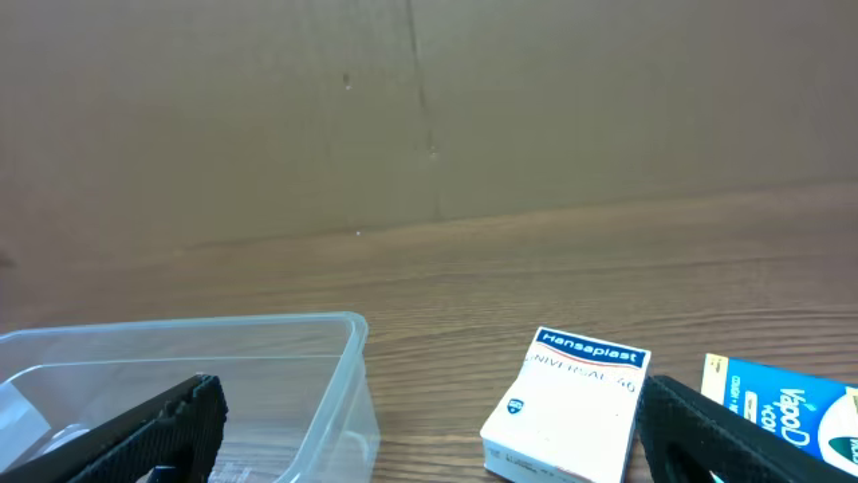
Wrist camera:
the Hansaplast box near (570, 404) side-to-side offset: 0.088 m right
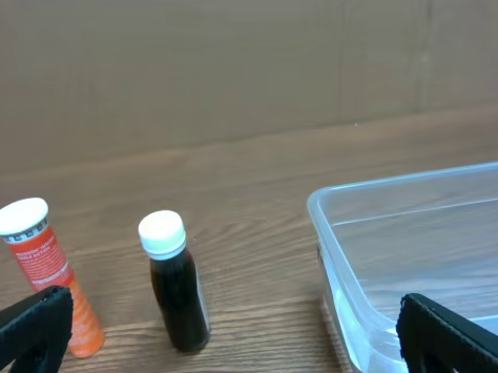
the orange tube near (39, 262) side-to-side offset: 0.126 m left
